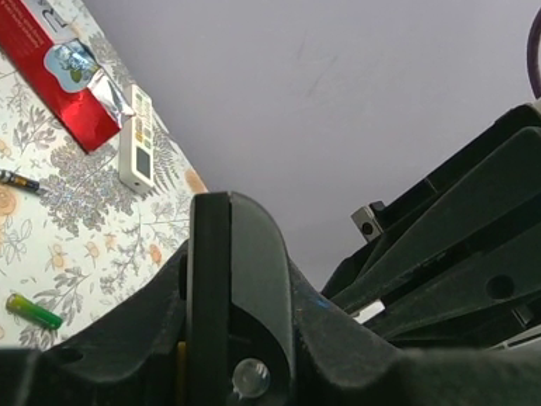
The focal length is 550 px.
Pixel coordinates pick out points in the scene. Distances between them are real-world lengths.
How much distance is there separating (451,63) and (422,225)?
55.2 centimetres

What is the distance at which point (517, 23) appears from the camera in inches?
26.16

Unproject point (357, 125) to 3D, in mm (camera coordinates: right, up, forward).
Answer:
(116, 103, 741)

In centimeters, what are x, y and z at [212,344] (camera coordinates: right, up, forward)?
(-0.7, -1.8, 6.9)

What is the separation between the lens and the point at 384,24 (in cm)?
68.6

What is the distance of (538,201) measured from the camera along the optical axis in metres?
0.194

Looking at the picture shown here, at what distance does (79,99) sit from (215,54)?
0.253 metres

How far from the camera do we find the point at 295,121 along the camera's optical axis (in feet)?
2.459

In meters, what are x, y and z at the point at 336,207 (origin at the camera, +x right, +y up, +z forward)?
(0.093, -0.006, 0.793)

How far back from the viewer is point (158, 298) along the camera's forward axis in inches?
3.94

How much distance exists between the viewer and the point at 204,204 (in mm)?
76

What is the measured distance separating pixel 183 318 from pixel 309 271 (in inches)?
29.88

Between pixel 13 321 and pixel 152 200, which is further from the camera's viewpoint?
pixel 152 200

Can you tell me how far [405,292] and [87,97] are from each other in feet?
1.376

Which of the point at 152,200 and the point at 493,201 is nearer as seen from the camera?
the point at 493,201

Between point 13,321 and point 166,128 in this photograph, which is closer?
point 13,321

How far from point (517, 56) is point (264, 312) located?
2.311 feet

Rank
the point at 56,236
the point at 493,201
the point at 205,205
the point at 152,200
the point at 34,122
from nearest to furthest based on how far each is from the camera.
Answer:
the point at 205,205 → the point at 493,201 → the point at 56,236 → the point at 34,122 → the point at 152,200

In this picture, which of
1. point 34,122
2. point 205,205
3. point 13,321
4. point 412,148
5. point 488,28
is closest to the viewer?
point 205,205

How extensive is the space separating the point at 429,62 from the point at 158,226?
0.393 m

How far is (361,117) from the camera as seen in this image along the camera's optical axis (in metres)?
0.736

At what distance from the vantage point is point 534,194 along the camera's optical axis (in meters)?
0.193

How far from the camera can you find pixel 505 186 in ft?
0.644
